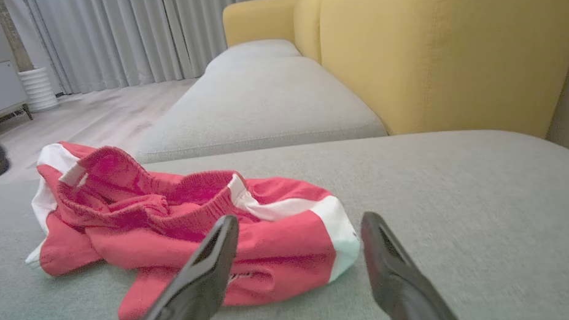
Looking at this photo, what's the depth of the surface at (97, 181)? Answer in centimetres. 27.6 centimetres
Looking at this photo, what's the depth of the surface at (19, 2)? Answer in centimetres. 315.9 centimetres
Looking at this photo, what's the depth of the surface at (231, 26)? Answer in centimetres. 290.5 centimetres
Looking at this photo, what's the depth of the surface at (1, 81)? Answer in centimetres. 240.3 centimetres
